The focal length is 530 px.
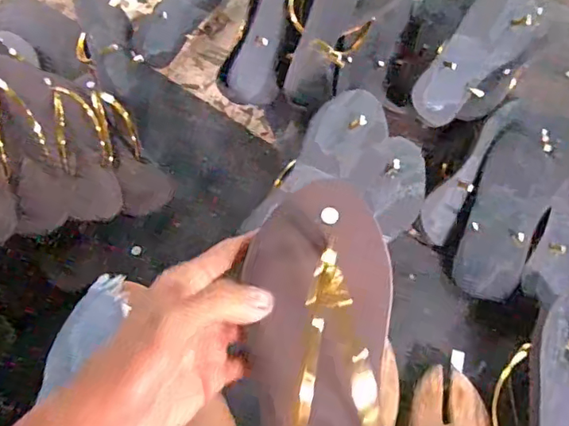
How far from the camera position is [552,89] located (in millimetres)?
798

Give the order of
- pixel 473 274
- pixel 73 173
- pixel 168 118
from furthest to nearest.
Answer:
pixel 168 118
pixel 73 173
pixel 473 274

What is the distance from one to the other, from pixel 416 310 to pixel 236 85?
376 mm

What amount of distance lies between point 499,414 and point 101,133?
1.947 ft

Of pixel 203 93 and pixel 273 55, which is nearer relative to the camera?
pixel 273 55

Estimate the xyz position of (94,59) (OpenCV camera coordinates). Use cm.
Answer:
(-29.5, -24.0, 81.7)

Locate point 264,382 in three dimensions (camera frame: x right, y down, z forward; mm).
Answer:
(-13, 113, 366)

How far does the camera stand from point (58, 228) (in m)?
0.715

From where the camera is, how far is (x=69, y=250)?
72.8 centimetres

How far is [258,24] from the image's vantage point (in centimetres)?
70.3

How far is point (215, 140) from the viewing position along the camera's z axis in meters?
0.824

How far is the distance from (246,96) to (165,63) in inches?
7.99

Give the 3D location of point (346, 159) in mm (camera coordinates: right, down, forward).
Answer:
(74, -66, 632)

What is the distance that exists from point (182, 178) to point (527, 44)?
53.2 centimetres

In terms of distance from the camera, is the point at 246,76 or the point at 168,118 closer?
the point at 246,76

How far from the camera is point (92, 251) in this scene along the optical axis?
747mm

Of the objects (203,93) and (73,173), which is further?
(203,93)

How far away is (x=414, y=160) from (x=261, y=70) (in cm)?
24.1

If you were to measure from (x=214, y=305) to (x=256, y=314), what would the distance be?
25mm

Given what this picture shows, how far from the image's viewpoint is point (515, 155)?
26.61 inches

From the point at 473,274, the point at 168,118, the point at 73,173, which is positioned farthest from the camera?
the point at 168,118

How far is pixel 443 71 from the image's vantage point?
71.2 centimetres

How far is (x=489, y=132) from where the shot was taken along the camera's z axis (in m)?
0.701
